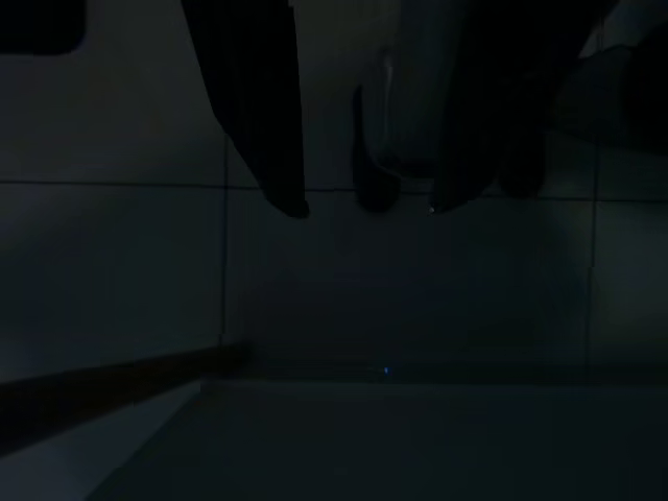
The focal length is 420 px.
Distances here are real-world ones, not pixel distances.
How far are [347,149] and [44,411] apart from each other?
1.606 ft

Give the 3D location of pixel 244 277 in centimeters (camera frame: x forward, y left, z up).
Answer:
(63.0, 13.8, -3.0)

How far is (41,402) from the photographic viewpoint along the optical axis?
0.934 ft

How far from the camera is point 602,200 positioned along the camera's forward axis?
63.7 centimetres

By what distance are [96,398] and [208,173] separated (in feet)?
1.221

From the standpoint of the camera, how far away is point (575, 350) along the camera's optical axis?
647mm

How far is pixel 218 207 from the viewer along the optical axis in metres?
0.622

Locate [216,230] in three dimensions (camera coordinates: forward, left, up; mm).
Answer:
(624, 179, 41)

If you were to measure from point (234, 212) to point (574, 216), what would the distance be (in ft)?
1.725

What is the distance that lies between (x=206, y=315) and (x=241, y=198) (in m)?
0.186

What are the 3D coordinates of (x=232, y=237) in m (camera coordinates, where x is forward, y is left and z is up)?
(0.627, 0.156, 0.030)

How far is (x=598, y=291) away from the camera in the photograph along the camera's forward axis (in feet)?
2.112

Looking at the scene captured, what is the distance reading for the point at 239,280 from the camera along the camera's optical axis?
0.630 metres

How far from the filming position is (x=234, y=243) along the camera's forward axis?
627 millimetres

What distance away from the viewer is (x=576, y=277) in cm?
64.2

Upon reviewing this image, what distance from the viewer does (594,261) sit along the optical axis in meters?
0.641

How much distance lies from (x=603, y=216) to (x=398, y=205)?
0.323 m
